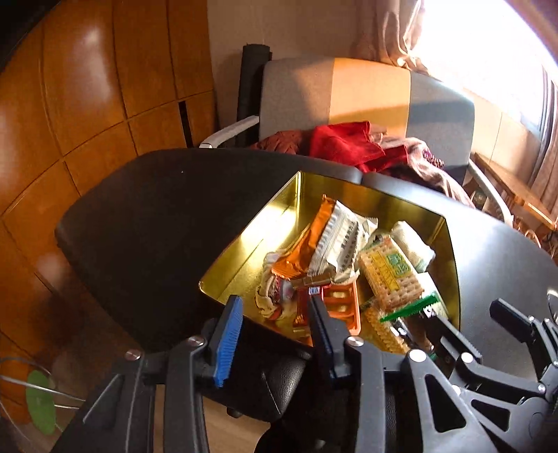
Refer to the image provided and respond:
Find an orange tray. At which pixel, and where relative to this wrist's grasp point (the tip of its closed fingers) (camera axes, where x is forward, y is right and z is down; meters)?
(344,307), offset (0.070, 0.070, 0.030)

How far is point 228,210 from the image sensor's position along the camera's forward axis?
385 millimetres

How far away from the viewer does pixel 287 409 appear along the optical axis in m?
0.159

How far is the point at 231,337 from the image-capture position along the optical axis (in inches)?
3.61

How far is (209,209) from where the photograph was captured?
1.279 ft

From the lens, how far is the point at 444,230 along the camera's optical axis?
0.260 m

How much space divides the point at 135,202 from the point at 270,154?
380mm

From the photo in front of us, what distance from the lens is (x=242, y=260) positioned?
27.0 centimetres

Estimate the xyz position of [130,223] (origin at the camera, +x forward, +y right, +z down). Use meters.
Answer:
(0.380, -0.307, -0.041)

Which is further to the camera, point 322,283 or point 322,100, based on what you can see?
point 322,100

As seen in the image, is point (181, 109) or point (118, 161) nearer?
point (118, 161)

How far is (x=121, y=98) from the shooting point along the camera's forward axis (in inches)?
25.17

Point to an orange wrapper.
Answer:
[300,244]

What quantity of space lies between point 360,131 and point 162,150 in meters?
0.806

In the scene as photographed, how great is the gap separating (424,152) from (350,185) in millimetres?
549

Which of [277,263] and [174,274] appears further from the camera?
[174,274]

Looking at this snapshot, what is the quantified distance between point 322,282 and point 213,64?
1640 millimetres

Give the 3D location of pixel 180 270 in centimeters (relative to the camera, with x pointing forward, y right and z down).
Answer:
(28.8, -13.7, 4.1)

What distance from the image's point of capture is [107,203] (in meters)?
0.457
